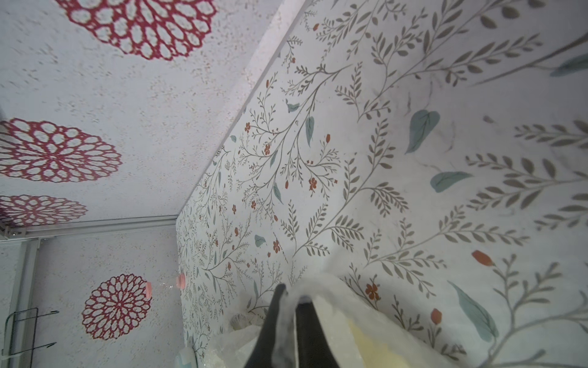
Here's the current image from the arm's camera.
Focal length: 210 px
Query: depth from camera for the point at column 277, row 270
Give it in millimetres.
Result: 288 mm.
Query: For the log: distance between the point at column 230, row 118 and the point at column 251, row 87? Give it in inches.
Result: 3 in.
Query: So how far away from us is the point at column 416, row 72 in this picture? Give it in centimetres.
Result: 16 cm.
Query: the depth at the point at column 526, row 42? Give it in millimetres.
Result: 115 mm.
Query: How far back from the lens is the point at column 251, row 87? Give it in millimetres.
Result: 354 mm.
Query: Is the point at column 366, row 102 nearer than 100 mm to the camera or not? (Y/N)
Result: N.
